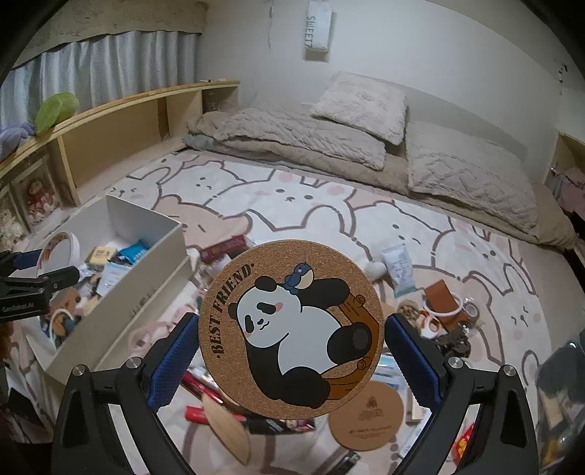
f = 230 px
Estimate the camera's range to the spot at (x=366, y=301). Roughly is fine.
110 mm

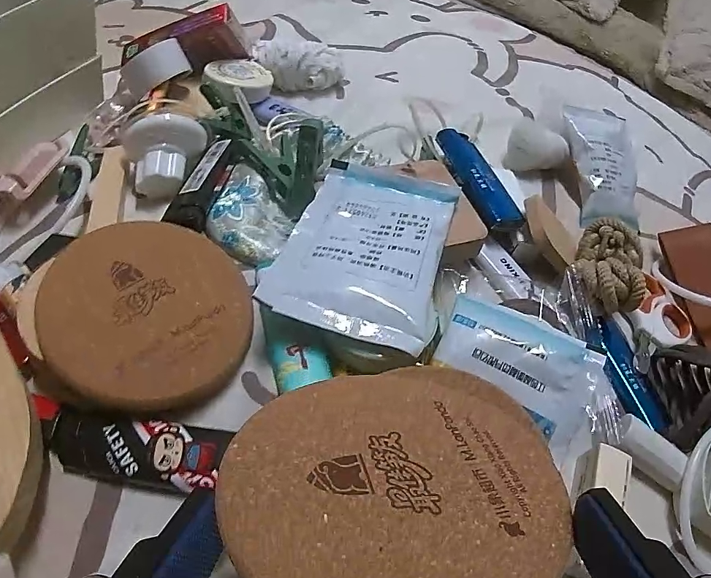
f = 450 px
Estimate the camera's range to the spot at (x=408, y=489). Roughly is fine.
101 mm

